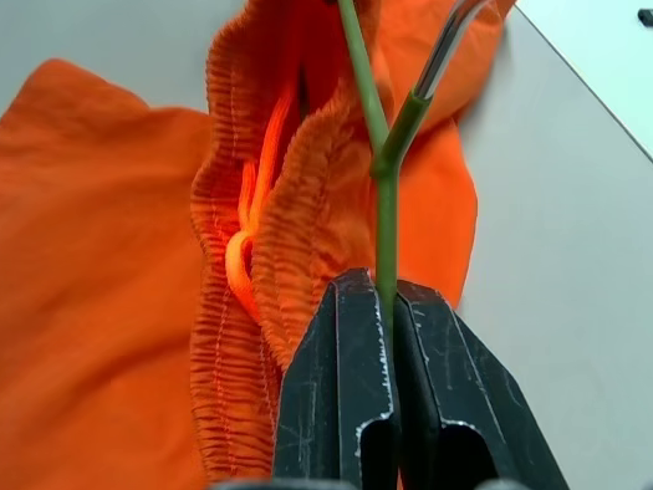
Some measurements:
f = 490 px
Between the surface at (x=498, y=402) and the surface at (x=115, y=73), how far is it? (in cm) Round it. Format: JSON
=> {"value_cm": 29}
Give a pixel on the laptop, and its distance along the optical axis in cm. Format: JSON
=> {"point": null, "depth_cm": null}
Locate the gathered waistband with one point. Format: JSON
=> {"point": [280, 230]}
